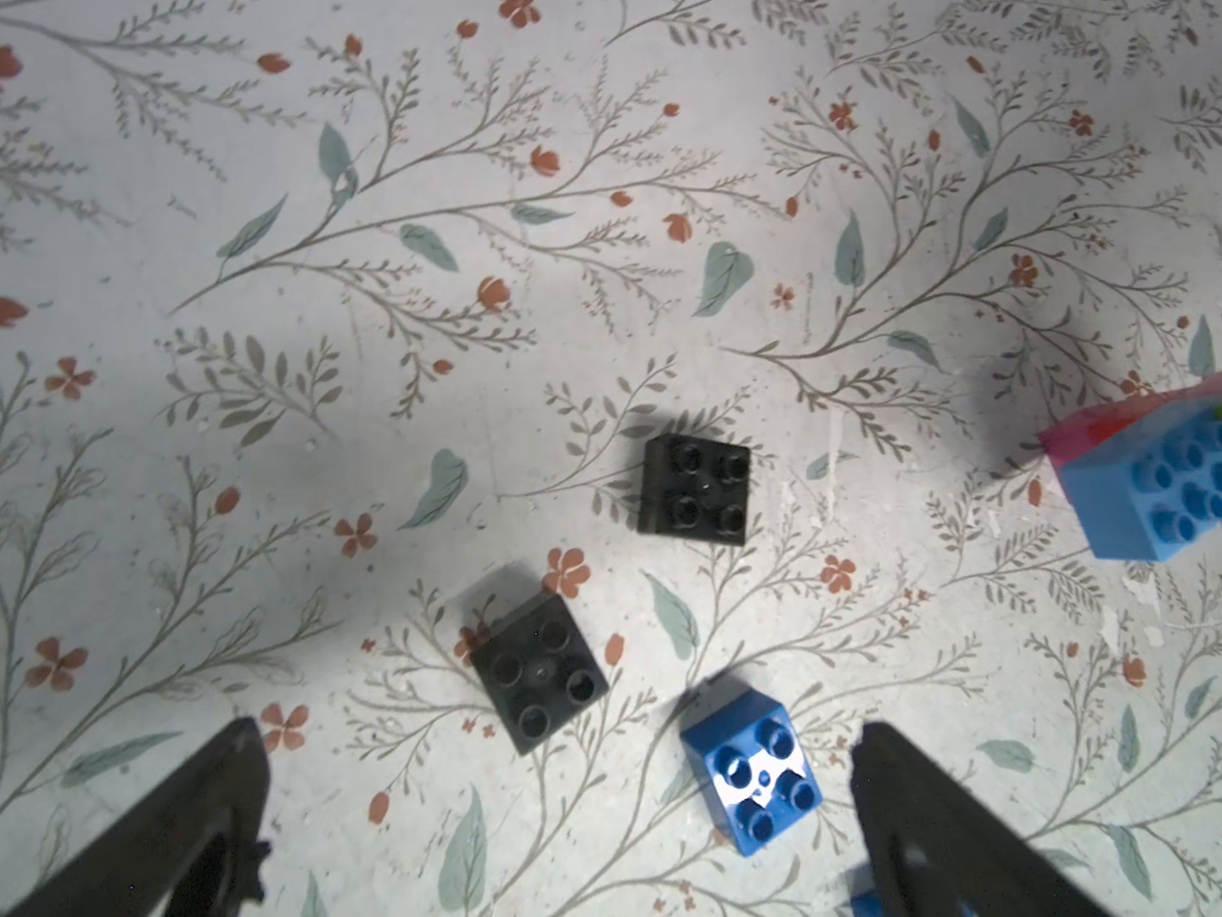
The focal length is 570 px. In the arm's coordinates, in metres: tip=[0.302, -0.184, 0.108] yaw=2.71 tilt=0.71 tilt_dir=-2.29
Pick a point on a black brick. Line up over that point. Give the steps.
Black brick: pixel (535, 684)
Spot straight below the gripper: (519, 670)
Offset right in the picture ≈ 0.005 m
Offset up in the picture ≈ -0.004 m
Picture right, in the arm's axes = (cos(yaw), sin(yaw)) = (cos(2.71), sin(2.71)) = (-0.908, 0.418)
Picture up, in the arm's axes = (-sin(yaw), cos(yaw)) = (-0.418, -0.908)
Move = offset right × picture right + offset up × picture up = 0.005 × (-0.908, 0.418) + (-0.004) × (-0.418, -0.908) = (-0.003, 0.006) m
Target = tip + move = (0.302, -0.184) + (-0.003, 0.006) = (0.299, -0.178) m
Distance to move = √((-0.003)² + 0.006²) = 0.007 m
Lined up before moving (within 0.02 m)? 0.007 < 0.02, so yes
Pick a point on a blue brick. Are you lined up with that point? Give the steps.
Blue brick: pixel (752, 769)
Spot straight below the gripper: (519, 670)
Offset right in the picture ≈ 0.071 m
Offset up in the picture ≈ -0.030 m
Picture right, in the arm's axes = (cos(yaw), sin(yaw)) = (cos(2.71), sin(2.71)) = (-0.908, 0.418)
Picture up, in the arm's axes = (-sin(yaw), cos(yaw)) = (-0.418, -0.908)
Move = offset right × picture right + offset up × picture up = 0.071 × (-0.908, 0.418) + (-0.030) × (-0.418, -0.908) = (-0.052, 0.057) m
Target = tip + move = (0.302, -0.184) + (-0.052, 0.057) = (0.250, -0.127) m
Distance to move = √((-0.052)² + 0.057²) = 0.077 m
Lined up (within 0.02 m)? 0.077 ≥ 0.02, so no
